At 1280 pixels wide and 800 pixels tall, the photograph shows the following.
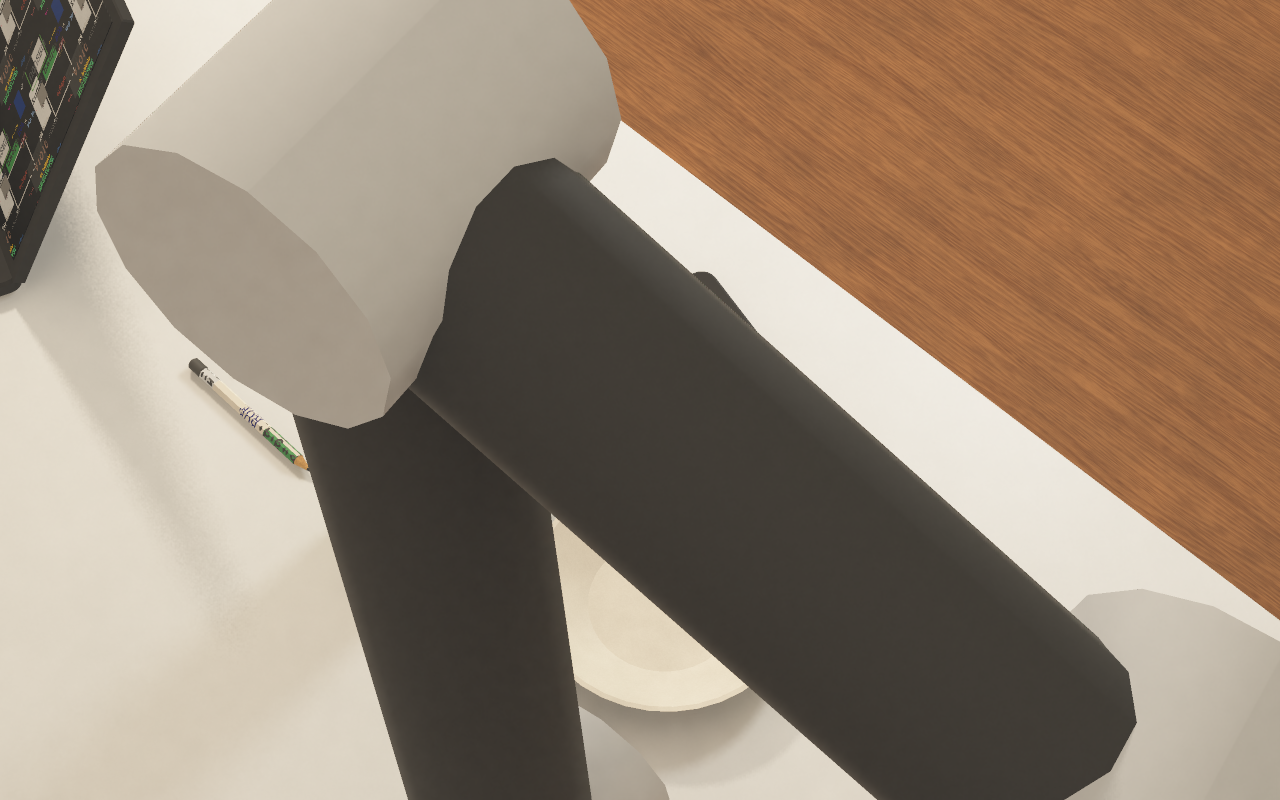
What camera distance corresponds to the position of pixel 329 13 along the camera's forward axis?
0.59 metres

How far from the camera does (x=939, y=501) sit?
24.63 inches

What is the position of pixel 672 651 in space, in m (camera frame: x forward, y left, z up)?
(1.205, -0.019, -0.143)

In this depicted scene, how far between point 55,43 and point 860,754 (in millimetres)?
841

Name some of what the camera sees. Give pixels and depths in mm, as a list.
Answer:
- pencil (248, 413): 1286 mm

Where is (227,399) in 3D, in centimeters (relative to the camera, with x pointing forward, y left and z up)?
(129.3, 25.2, 0.0)

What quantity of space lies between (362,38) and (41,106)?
0.77m

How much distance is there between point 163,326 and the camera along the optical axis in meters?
1.33

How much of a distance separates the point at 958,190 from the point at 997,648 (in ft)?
5.41

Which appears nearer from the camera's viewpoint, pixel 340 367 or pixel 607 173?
pixel 340 367

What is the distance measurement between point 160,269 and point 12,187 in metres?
0.76

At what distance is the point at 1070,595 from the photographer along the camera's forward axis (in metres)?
1.24

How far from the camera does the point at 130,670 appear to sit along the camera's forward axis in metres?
1.20

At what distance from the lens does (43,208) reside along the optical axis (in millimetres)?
1294

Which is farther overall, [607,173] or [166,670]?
[607,173]

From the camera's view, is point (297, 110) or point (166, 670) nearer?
point (297, 110)

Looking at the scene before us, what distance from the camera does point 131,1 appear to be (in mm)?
1487

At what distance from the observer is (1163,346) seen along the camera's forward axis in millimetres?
2104
